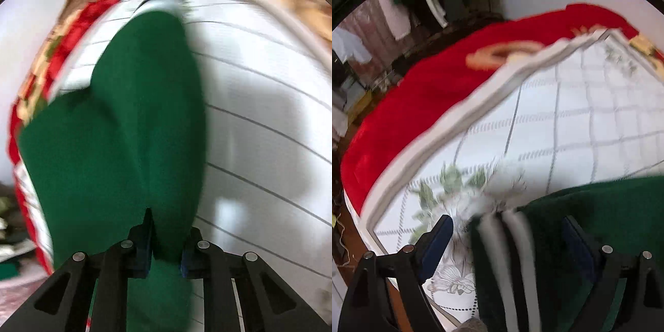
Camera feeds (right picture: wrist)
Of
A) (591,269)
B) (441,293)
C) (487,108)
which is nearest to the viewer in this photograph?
(591,269)

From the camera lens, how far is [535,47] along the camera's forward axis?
24.8 centimetres

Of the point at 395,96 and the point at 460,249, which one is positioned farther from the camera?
the point at 395,96

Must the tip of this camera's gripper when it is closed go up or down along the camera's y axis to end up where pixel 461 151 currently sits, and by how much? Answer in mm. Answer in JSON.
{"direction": "up", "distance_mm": 57}

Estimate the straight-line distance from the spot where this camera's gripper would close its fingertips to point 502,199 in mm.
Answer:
32

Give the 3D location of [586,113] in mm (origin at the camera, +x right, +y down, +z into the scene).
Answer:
(125, -77, 190)

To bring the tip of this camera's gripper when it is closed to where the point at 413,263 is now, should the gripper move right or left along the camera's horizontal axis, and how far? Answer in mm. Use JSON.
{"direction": "left", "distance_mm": 49}

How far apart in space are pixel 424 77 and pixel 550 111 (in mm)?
231

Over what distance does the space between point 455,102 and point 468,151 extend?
0.301 ft

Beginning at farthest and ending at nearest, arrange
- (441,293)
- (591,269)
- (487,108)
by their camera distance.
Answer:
(487,108), (441,293), (591,269)

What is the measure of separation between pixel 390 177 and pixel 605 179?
27.4cm

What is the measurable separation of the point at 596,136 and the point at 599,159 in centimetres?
3.3

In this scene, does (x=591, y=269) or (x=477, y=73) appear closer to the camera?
(x=591, y=269)

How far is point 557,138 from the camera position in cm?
17.9

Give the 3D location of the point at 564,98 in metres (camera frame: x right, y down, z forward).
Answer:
(0.096, -0.100, 0.201)

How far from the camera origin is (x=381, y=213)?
0.543ft

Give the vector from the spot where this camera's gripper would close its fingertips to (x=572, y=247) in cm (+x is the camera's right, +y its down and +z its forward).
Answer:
(4.3, 1.2, -4.5)

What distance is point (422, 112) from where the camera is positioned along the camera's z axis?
0.213 meters

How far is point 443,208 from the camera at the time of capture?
0.162m

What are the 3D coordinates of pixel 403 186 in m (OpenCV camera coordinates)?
(-0.122, 0.025, 0.175)

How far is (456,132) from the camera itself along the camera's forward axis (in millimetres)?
187

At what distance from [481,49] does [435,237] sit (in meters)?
0.327

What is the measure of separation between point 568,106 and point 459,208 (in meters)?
0.194

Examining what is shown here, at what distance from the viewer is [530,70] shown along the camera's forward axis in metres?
0.223

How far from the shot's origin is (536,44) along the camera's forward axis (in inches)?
9.97

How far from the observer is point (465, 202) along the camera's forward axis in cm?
16.3

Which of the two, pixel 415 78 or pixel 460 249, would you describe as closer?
pixel 460 249
